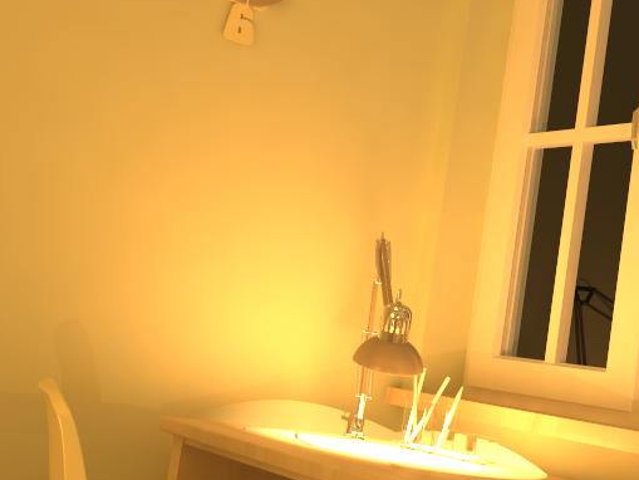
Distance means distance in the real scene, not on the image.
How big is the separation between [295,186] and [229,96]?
0.26 metres

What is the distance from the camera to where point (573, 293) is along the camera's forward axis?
8.41 ft

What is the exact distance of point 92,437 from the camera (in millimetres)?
2271

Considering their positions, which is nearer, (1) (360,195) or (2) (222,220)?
(2) (222,220)

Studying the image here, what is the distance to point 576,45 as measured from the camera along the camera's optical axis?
2694 millimetres

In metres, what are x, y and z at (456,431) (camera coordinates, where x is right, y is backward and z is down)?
(0.29, -2.35, 0.40)

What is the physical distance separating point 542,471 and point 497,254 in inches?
23.7

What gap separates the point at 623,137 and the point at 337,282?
721 mm

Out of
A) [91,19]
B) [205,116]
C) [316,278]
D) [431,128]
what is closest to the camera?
[91,19]

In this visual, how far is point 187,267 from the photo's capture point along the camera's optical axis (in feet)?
7.88

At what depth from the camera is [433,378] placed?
2735mm

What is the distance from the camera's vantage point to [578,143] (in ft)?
8.57

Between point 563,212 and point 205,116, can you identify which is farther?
point 563,212

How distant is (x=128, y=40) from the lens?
2318 mm

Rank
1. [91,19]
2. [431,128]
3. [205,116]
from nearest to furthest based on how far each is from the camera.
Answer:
[91,19], [205,116], [431,128]

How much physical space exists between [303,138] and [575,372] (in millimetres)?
803

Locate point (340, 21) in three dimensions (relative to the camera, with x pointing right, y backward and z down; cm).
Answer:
(5, -264, -51)

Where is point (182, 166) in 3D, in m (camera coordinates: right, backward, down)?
(-0.30, -2.39, -0.16)

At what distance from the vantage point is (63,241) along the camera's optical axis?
2.24 m

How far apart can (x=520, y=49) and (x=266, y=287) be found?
896 millimetres

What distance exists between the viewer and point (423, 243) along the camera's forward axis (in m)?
2.78

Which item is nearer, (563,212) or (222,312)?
(222,312)

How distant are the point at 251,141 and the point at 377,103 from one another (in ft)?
1.22
